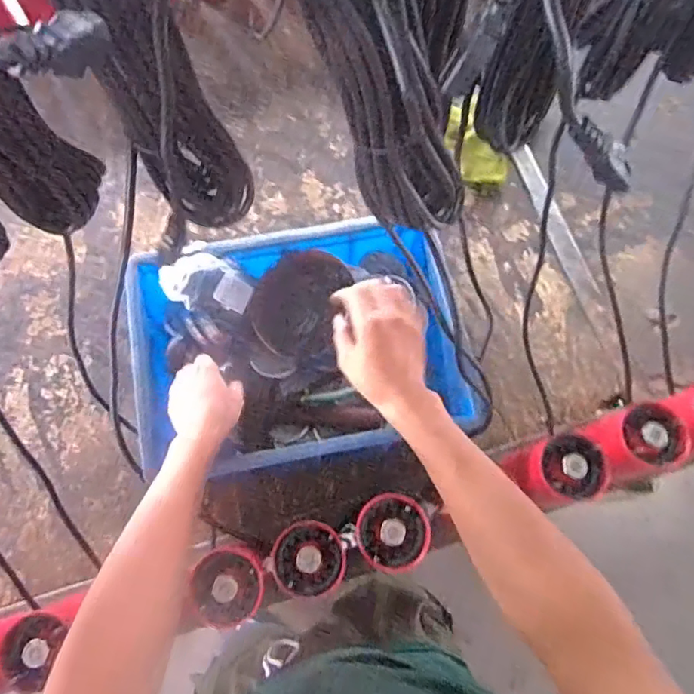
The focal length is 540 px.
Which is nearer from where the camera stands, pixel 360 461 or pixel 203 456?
pixel 203 456

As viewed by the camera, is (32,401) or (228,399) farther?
(32,401)

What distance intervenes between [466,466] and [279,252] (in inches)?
15.28

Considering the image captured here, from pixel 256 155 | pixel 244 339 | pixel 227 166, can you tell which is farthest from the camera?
pixel 256 155

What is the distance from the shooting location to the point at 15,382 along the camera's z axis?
0.777 meters

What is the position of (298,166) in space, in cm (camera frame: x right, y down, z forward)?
(-8.3, -30.3, 90.9)

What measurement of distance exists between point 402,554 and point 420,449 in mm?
158

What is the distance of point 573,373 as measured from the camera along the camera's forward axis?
2.669 ft

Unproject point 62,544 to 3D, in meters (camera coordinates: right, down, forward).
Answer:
(-0.390, 0.270, 0.713)

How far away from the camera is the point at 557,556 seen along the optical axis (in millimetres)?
428

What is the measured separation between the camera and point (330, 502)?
740mm

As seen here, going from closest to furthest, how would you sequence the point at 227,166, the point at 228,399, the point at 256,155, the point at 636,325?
the point at 227,166 → the point at 228,399 → the point at 636,325 → the point at 256,155

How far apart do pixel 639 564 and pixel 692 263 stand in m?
1.247

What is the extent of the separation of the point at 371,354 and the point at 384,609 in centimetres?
33.5

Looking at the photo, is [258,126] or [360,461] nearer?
[360,461]

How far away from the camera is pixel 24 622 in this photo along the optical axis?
0.556 meters

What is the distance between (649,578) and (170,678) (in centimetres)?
147.9

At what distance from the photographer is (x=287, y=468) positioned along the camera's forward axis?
74.7cm

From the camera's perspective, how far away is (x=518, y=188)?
896mm

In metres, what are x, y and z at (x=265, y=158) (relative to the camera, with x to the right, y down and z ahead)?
(-0.139, -0.319, 0.917)

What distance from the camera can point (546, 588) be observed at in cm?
42.5

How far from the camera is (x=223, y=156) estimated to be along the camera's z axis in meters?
0.431

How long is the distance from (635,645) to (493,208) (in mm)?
670
